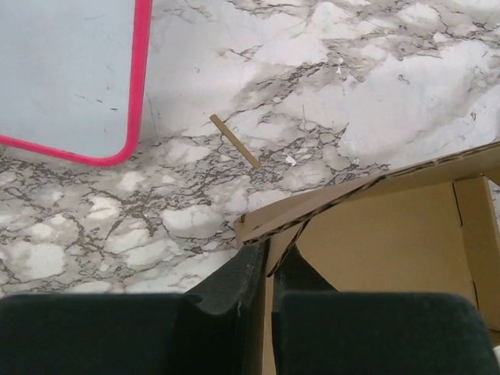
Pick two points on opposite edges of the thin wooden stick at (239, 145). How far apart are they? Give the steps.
True size ≈ 5.0 cm
Edge pixels: (211, 115), (259, 167)
Apparent size = √((259 − 211)² + (167 − 115)²) = 71 px
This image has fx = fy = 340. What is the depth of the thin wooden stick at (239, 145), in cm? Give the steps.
Depth = focal length × true size ÷ apparent size = 340 × 5.0 ÷ 71 = 23.9 cm
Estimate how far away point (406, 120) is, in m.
0.29
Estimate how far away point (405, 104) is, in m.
0.29
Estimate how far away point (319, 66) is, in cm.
27.0
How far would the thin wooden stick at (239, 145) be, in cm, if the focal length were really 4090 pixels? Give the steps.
Depth = focal length × true size ÷ apparent size = 4090 × 5.0 ÷ 71 = 288.0 cm
